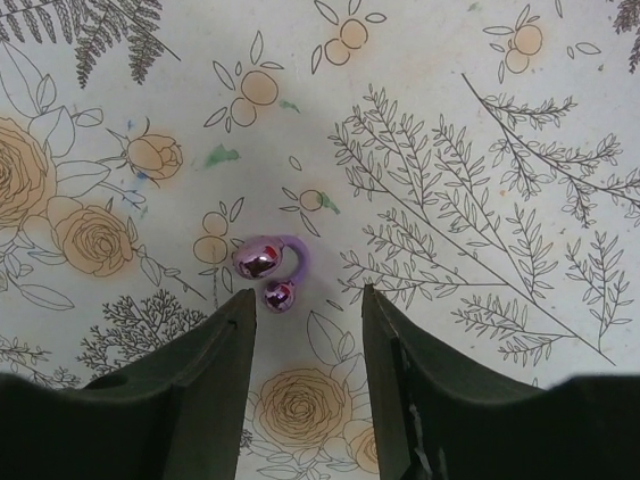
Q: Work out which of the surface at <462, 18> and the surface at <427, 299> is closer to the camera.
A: the surface at <462, 18>
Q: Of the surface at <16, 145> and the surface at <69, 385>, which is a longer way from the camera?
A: the surface at <69, 385>
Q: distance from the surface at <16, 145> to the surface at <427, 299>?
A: 16.1 cm
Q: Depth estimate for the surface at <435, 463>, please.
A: 6.3 cm
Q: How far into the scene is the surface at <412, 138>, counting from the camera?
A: 16.1 cm
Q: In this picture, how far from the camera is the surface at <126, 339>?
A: 17.4 cm
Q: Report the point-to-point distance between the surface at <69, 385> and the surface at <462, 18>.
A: 20.3 cm
